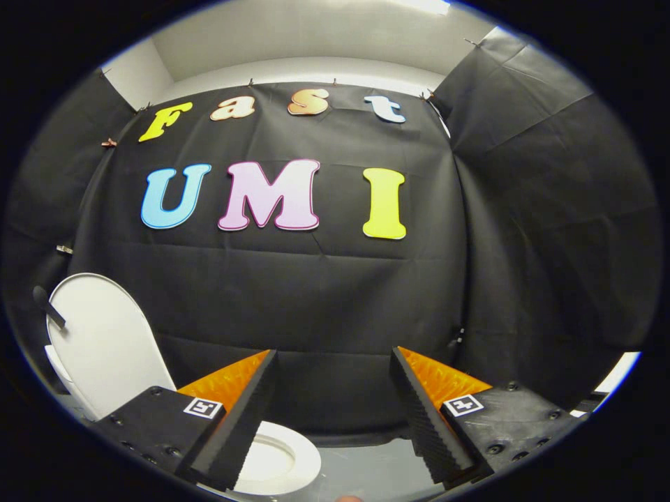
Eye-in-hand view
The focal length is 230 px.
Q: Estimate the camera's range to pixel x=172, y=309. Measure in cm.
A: 68.1 cm.
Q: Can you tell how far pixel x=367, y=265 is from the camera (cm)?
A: 75.7 cm.
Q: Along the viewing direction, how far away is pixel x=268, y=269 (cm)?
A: 74.2 cm.
